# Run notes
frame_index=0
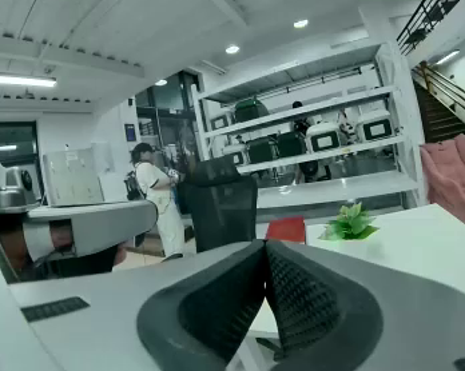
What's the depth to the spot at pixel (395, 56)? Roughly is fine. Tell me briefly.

Its depth is about 1073 mm.

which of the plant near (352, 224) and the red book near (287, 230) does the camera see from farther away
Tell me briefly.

The red book, I'd say.

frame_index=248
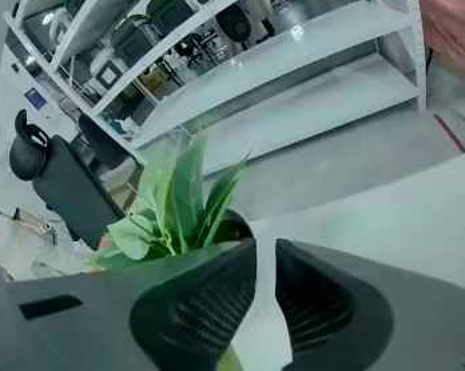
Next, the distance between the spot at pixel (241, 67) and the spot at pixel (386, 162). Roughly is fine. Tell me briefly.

Around 1034 mm, point to point.

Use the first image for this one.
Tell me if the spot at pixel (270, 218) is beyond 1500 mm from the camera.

Yes.

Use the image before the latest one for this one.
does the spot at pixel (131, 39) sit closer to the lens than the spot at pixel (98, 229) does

No.

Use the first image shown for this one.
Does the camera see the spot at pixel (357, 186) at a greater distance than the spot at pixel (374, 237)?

Yes.

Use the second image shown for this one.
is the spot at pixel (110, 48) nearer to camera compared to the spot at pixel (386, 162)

No.

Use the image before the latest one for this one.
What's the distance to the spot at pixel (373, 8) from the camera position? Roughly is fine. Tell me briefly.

Around 1333 mm.

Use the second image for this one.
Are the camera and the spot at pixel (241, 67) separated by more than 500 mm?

Yes.

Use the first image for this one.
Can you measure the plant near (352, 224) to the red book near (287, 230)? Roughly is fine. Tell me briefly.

approx 366 mm

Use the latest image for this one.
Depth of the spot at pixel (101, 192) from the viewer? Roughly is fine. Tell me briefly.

580 mm, roughly.

